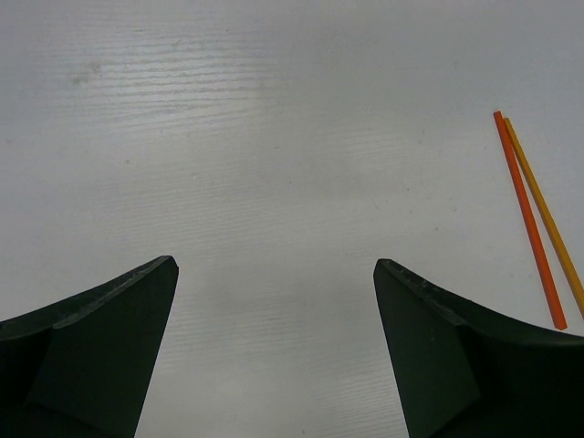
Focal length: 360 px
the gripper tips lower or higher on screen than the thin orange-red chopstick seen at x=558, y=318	Higher
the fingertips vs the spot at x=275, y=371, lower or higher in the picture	Higher
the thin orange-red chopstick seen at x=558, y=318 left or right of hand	Right
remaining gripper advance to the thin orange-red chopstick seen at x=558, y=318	44 millimetres
